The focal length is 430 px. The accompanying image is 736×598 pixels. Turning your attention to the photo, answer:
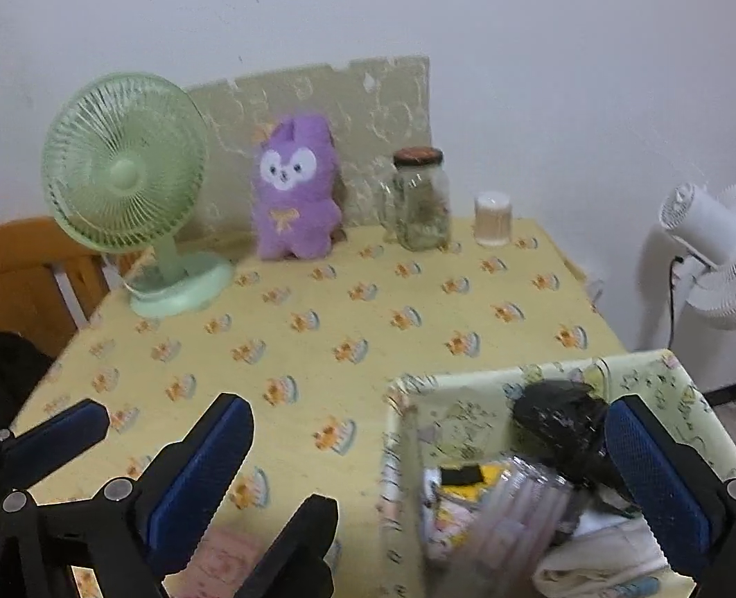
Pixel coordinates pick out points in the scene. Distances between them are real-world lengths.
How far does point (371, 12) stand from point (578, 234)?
53.9cm

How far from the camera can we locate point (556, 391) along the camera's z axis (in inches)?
8.54

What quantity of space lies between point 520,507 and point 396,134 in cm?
58.9

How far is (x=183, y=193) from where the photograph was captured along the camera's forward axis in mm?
476

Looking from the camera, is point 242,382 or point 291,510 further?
point 242,382

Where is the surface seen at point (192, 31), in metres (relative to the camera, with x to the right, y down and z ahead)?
(-0.304, -0.424, 0.555)

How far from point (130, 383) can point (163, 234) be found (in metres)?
0.186

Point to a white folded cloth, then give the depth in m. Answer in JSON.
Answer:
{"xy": [598, 556], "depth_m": 0.162}

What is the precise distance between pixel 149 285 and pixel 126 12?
47.6 cm

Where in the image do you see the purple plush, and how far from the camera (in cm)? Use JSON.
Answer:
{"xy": [294, 188], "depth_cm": 59.6}

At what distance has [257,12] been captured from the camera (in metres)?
0.543

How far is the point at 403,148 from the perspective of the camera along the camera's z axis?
65.9cm

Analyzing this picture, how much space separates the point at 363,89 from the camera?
612 millimetres

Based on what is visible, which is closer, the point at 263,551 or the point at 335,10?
the point at 263,551

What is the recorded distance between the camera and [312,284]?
22.69 inches

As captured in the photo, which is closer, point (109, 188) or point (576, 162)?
point (109, 188)

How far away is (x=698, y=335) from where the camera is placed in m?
0.863

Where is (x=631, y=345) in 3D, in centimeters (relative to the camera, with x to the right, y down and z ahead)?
(61.1, 11.7, 86.2)

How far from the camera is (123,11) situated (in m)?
0.522
